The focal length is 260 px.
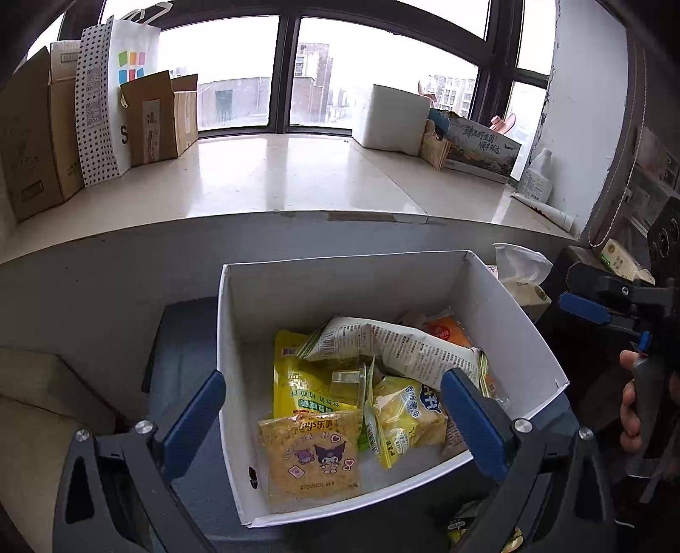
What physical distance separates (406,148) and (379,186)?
1.078 feet

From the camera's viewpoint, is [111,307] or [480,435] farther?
[111,307]

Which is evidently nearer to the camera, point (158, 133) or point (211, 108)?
point (158, 133)

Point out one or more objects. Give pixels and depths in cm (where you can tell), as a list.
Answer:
- yellow-green pouch (298, 379): 23.6 cm
- orange pack (446, 330): 30.8 cm
- white box (238, 383)
- long white wrapper (408, 345): 22.7 cm
- small yellow bag (404, 415): 20.3 cm

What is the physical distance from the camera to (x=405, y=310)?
330 millimetres

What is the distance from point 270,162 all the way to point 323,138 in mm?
302

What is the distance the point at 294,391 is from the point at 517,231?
0.461 metres

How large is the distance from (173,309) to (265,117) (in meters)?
0.647

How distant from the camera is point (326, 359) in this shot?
0.814 ft

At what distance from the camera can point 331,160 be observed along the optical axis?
1.537 feet

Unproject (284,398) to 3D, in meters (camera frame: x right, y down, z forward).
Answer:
(-0.046, 0.094, 0.220)

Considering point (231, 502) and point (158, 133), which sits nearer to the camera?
point (231, 502)

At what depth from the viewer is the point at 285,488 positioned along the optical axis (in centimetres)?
17.4

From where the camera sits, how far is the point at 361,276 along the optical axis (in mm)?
271

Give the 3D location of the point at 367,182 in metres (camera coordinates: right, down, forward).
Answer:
(0.053, -0.182, 0.394)

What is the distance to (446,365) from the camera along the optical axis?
21.4 cm

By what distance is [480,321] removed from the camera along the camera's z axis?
0.946 ft

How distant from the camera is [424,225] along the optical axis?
34.1 cm
